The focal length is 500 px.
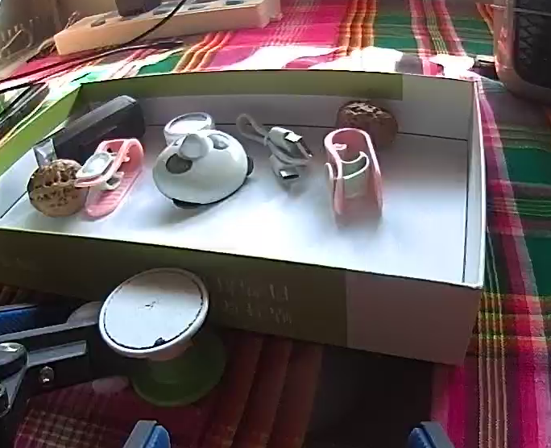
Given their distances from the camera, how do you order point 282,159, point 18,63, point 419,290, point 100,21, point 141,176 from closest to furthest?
point 419,290 → point 282,159 → point 141,176 → point 100,21 → point 18,63

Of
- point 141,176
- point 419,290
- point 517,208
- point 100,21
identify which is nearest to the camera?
point 419,290

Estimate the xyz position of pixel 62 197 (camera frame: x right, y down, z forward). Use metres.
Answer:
(-0.103, -0.015, 0.227)

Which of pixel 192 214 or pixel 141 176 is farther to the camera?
pixel 141 176

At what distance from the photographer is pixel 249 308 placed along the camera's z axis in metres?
0.155

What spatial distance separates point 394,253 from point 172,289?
0.088 m

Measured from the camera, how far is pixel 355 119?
23.3 cm

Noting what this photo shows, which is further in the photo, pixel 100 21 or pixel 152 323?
pixel 100 21

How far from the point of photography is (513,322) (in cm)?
15.6

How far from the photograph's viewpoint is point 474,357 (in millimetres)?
148

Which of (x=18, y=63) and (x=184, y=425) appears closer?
(x=184, y=425)

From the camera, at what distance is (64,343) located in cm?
13.5

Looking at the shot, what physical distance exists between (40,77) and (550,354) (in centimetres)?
51.6

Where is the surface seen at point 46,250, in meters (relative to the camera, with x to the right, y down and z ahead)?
(-0.086, 0.008, 0.173)

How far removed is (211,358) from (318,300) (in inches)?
1.59

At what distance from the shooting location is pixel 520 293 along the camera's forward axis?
6.51 inches

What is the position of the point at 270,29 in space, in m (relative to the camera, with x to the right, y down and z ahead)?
(-0.006, -0.190, 0.456)

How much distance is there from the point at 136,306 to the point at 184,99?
176 millimetres

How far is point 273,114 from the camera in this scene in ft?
0.903

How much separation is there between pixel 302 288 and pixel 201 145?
4.24 inches

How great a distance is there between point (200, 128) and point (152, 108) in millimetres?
63

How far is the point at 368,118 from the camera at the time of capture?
23.1 centimetres

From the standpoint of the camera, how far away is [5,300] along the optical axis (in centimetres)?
19.9
